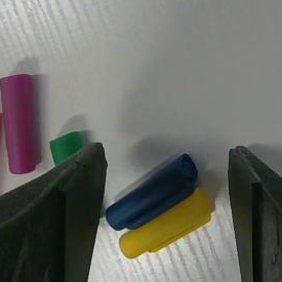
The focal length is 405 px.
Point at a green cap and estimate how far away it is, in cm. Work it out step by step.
Position in the image: (65, 144)
Edge pixels: (51, 154), (85, 137)
Span in the image = √((85 - 51)² + (154 - 137)²) = 38 px
Real span ≈ 1.5 cm
Depth = focal length × real span / span in the image = 405 × 1.5 / 38 = 16.0 cm
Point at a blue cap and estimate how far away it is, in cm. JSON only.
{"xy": [152, 192], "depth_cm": 15.6}
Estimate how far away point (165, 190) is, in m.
0.154
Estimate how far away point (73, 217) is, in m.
0.114
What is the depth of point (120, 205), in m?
0.161
